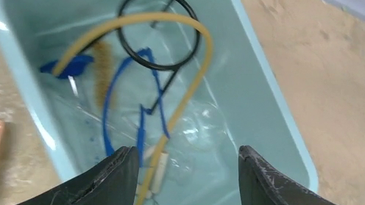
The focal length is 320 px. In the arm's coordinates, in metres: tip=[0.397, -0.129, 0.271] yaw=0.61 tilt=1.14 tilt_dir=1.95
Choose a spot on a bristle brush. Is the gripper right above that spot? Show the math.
Bristle brush: at (102, 67)
Where the gripper would land: (101, 170)
Gap right in the picture: about -0.011 m
Gap up in the picture: about 0.121 m
Picture right, in the arm's axes = (cos(yaw), sin(yaw)) = (cos(0.61), sin(0.61)) = (0.820, 0.573)
Picture up, in the arm's axes = (-sin(yaw), cos(yaw)) = (-0.573, 0.820)
Move = gap right * picture right + gap up * picture up = -0.011 * (0.820, 0.573) + 0.121 * (-0.573, 0.820) = (-0.078, 0.093) m
Target = tip + move = (0.397, -0.129) + (-0.078, 0.093) = (0.319, -0.036) m
Distance to move = sqrt((-0.078)^2 + 0.093^2) = 0.121 m
Lined up (within 0.02 m)? 0.121 >= 0.02, so no
